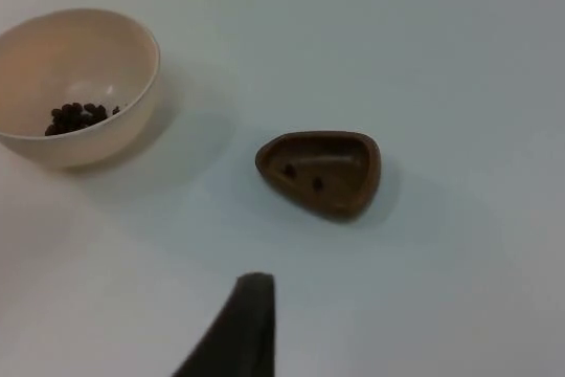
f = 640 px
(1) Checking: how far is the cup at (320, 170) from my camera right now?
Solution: Roughly 0.485 m.
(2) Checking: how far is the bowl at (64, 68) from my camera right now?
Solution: Roughly 0.549 m.
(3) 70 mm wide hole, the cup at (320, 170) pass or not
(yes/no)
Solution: no
